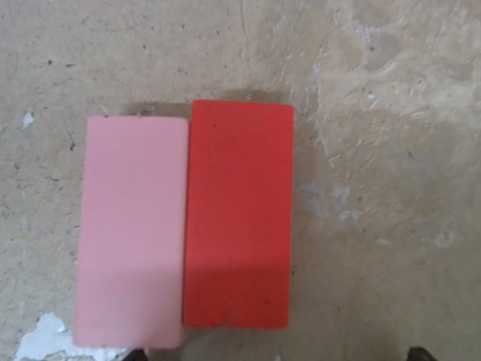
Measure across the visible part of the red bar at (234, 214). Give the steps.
Physical span ≈ 2.9 cm
Edges: (185, 213), (291, 216)
Span in pixels = √((291 - 185)² + (216 - 213)²) = 106 px
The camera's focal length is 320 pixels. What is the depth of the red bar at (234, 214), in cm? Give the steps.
Depth = focal length · physical span / span in pixels = 320 · 2.9 / 106 = 8.8 cm
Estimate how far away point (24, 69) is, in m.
0.105
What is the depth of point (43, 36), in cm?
10.6
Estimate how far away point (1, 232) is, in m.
0.101
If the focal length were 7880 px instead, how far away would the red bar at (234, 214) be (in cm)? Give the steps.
Depth = focal length · physical span / span in pixels = 7880 · 2.9 / 106 = 215.6 cm
